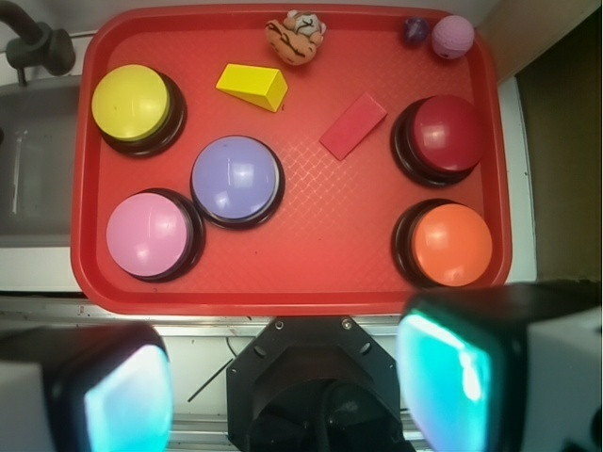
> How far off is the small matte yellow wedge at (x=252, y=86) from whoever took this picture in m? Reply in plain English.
The distance from the camera to the small matte yellow wedge at (x=252, y=86) is 0.281 meters.
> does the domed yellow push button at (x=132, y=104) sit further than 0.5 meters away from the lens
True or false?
false
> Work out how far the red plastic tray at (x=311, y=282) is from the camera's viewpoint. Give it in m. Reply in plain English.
The estimated depth of the red plastic tray at (x=311, y=282) from the camera is 0.288 meters.
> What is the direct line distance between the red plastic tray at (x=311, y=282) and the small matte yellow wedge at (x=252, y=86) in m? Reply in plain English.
Measured in 3D, the distance from the red plastic tray at (x=311, y=282) to the small matte yellow wedge at (x=252, y=86) is 0.188 meters.
